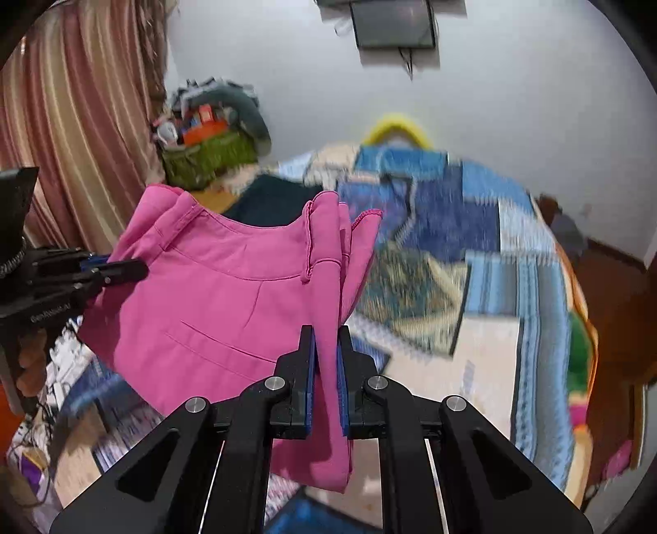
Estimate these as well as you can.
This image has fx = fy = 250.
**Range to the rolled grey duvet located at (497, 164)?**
not found

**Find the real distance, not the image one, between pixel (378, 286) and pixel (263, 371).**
24.9 cm

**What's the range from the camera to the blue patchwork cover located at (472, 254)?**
39.8 cm

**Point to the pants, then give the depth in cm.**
(230, 295), 17.4 cm

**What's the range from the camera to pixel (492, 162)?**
106.3 cm

